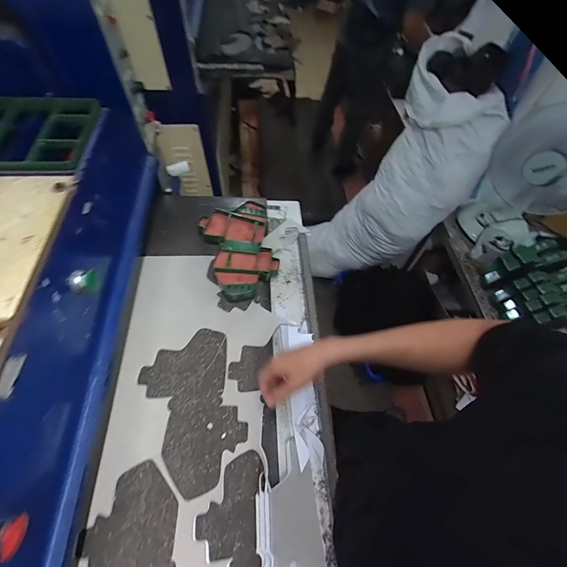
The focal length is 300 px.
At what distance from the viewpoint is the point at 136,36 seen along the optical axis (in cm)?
111.9

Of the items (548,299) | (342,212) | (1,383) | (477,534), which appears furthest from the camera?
(342,212)

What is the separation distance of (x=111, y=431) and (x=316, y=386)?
422mm

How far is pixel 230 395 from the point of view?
63.9cm

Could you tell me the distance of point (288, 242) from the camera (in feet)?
2.98

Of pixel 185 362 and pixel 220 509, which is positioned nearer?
pixel 220 509

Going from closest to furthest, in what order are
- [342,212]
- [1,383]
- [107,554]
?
[1,383], [107,554], [342,212]

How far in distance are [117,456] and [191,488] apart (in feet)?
0.50

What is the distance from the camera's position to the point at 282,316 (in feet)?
2.50

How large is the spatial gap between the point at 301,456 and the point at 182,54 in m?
1.40

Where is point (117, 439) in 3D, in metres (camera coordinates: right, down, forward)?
(-0.321, 0.301, 0.580)

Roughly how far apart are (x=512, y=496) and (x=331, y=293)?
55.78 inches

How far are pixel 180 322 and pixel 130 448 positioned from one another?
0.28 meters

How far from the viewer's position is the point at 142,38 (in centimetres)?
112.0

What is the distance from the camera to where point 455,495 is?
41.0cm

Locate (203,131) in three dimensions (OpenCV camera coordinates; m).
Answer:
(-0.388, -0.734, 1.456)

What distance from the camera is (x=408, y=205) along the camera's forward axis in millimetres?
1222

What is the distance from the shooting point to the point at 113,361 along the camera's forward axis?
0.58m

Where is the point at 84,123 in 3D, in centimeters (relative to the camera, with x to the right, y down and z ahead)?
(-38.3, -30.7, 57.7)

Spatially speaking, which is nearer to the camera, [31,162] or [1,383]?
[1,383]

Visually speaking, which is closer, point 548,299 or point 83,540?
point 83,540

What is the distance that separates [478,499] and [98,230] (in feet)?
2.39

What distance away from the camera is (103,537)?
1.663 ft
